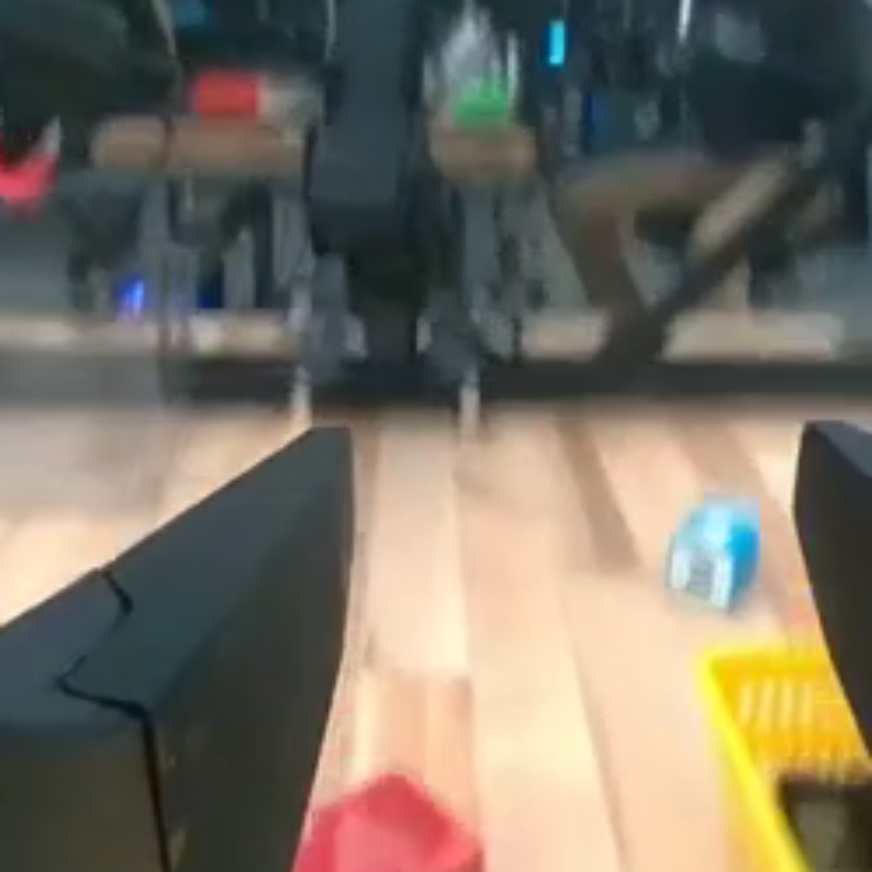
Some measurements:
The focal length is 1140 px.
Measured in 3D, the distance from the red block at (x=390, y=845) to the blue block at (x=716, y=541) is nine inches.
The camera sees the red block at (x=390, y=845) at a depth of thirteen inches.
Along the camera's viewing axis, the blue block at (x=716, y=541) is twenty inches out.
